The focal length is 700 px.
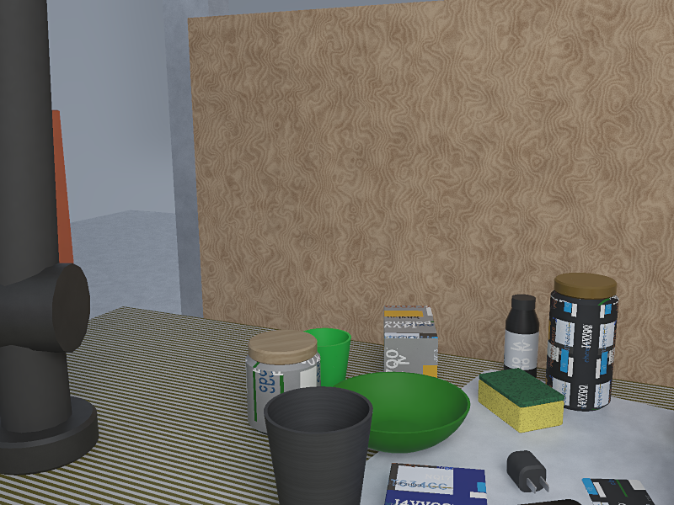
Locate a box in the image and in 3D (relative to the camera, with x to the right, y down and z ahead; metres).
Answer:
(410,340), at (0.089, 0.106, 0.844)

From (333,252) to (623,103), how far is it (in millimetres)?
562

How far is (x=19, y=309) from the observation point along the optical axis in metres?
0.66

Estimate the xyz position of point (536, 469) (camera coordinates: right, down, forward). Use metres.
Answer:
(0.182, 0.198, 0.638)

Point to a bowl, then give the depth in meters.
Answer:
[409, 409], 0.795 meters

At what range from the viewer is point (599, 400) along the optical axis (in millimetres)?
802

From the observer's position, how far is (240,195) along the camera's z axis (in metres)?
1.39

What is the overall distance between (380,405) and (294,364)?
0.12m

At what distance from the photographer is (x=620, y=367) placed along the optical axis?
3.747 ft

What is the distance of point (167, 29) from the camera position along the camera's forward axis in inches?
84.81

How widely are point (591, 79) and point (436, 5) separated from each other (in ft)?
0.91

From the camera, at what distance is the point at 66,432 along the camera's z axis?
698 millimetres

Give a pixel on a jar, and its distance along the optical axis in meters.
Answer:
(278, 369), 0.736 meters

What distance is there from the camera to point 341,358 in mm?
827

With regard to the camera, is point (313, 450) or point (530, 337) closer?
point (313, 450)

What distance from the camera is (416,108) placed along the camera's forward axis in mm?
1200

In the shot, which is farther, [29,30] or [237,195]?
[237,195]

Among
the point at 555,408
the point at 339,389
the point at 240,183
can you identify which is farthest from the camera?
the point at 240,183

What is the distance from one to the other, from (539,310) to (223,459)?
666mm

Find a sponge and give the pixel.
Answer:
[521, 400]

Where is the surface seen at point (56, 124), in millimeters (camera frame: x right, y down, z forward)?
(-1016, -466, 2533)
